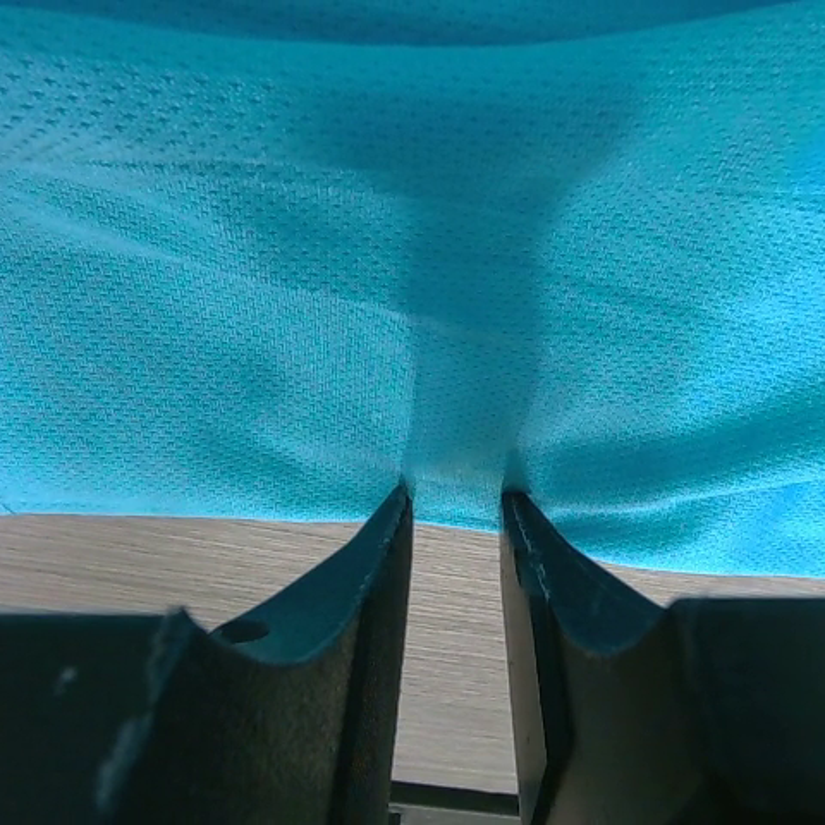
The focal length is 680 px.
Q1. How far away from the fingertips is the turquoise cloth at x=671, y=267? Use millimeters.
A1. Estimated at 73 mm.

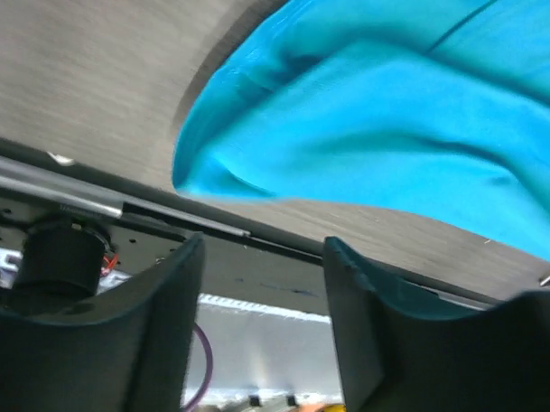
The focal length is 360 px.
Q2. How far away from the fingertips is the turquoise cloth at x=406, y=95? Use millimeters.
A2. Estimated at 162 mm.

